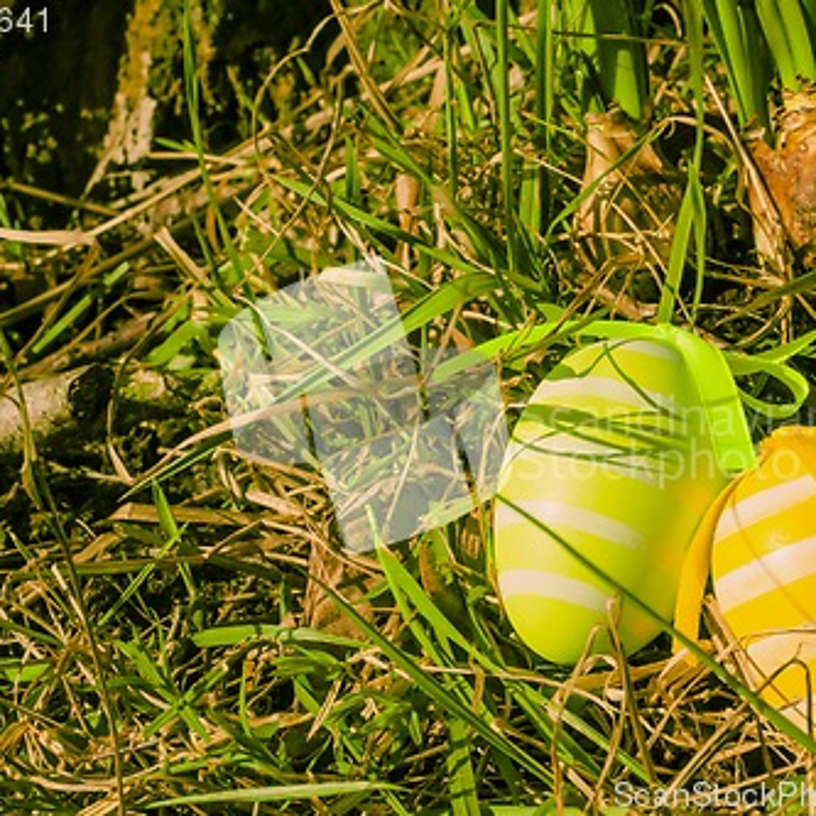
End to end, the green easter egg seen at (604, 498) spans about 2 inches.
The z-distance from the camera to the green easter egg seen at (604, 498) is 16 inches.
